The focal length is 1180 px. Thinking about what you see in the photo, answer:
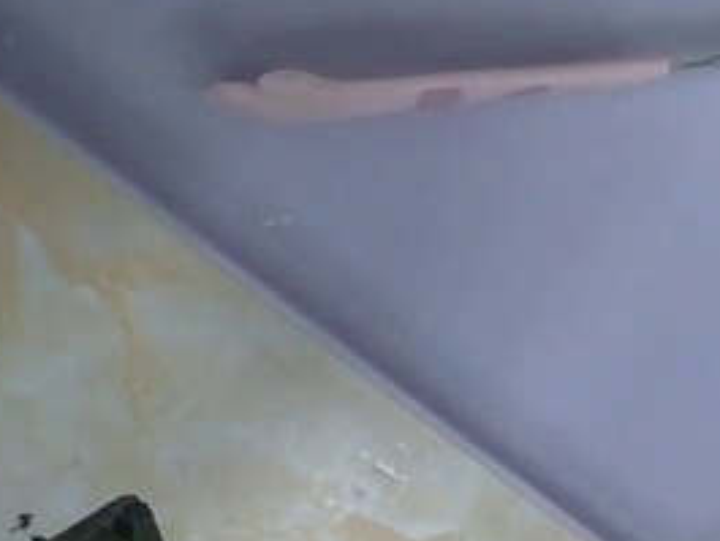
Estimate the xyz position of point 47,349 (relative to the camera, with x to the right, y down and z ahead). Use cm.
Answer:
(-6.0, 1.6, 23.1)

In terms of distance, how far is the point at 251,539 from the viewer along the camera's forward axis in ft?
0.817

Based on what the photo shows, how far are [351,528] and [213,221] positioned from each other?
74mm

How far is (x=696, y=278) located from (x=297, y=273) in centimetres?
9.9

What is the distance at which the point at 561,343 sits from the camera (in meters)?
0.268

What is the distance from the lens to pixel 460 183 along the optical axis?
256 millimetres

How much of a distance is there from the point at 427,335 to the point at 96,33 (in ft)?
0.298

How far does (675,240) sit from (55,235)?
0.140m

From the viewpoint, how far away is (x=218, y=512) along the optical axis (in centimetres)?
24.6

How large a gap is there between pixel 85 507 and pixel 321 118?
0.296 ft

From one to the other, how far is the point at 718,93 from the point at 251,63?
11.2 cm

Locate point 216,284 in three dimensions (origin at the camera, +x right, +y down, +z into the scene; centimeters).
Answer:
(-2.9, 0.3, 24.1)

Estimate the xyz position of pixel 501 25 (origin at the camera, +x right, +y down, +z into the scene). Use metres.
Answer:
(0.031, -0.052, 0.254)

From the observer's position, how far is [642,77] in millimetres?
247

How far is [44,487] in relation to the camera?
23.3 cm

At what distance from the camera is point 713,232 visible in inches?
10.98

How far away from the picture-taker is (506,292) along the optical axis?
0.262 meters

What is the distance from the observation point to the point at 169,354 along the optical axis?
0.239 m
